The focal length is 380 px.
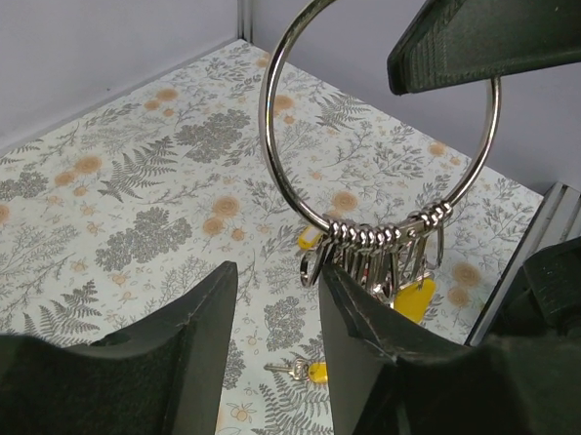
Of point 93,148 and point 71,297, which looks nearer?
point 71,297

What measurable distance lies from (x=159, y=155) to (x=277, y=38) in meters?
0.44

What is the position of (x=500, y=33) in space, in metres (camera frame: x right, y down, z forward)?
(0.063, -0.055, 0.114)

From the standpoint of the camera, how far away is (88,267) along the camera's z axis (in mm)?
485

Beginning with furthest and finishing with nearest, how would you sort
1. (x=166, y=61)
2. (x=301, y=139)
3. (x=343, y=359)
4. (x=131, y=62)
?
(x=166, y=61) → (x=131, y=62) → (x=301, y=139) → (x=343, y=359)

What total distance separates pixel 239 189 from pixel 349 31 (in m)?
0.41

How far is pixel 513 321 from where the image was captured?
0.46 meters

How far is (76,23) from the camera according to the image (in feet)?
2.01

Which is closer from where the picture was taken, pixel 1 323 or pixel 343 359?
pixel 343 359

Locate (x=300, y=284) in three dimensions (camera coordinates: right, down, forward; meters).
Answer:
(0.013, 0.087, 0.496)

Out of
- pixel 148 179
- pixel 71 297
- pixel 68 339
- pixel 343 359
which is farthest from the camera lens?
pixel 148 179

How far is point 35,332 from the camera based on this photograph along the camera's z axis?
1.403 ft

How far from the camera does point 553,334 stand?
41.4cm

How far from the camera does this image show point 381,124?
723 millimetres

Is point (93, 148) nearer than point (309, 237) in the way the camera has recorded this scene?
No

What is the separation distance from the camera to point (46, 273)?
47.4 centimetres

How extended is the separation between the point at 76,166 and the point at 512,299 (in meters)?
0.66

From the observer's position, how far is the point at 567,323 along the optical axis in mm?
374

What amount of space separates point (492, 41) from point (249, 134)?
0.58m

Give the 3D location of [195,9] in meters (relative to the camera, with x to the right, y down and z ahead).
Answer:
(-0.195, -0.428, 0.778)

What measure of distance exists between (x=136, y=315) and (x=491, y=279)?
0.47 m

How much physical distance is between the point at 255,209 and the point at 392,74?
456mm

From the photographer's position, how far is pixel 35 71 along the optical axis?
60.0 centimetres
